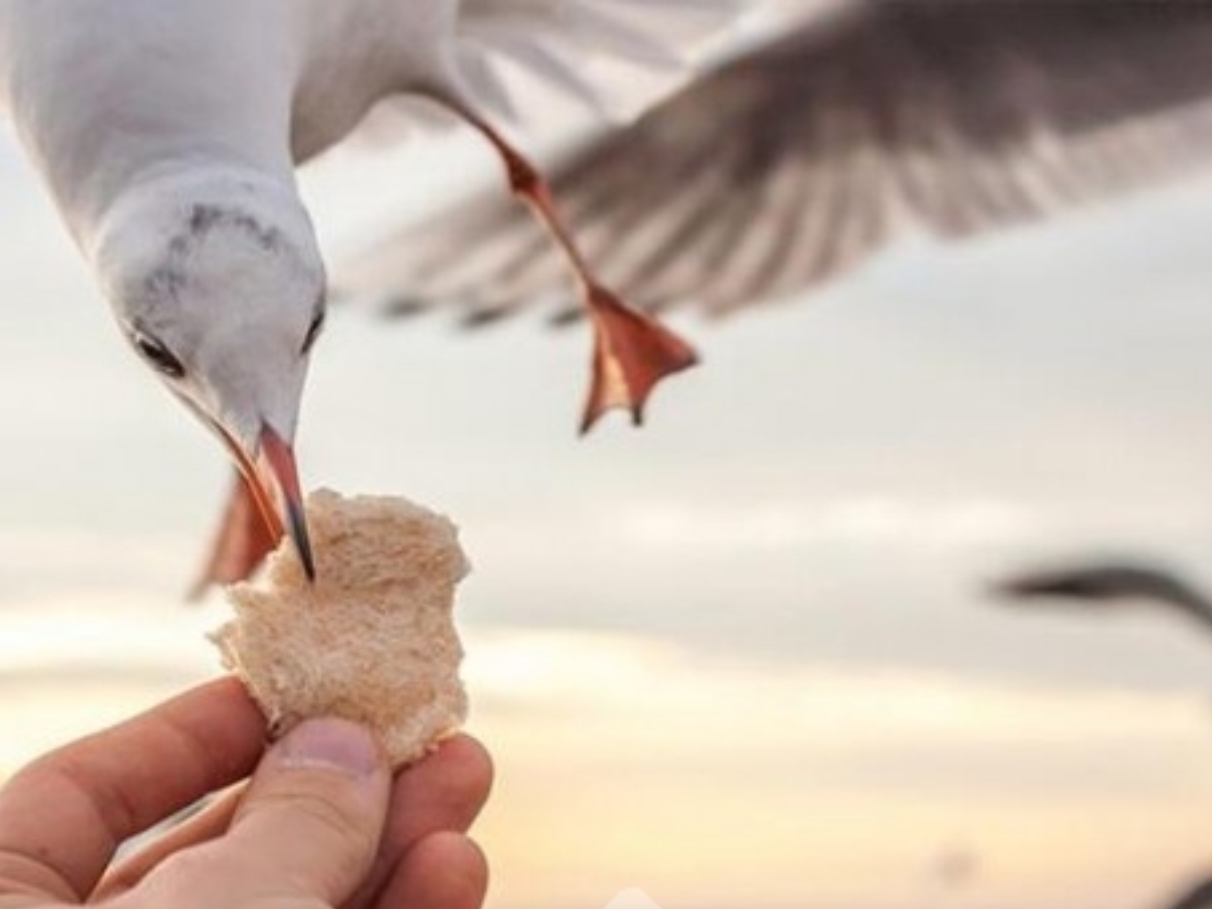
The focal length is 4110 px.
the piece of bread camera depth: 82.0 centimeters
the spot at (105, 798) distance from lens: 78.6 centimeters
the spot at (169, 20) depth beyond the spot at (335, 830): 28.4 centimeters
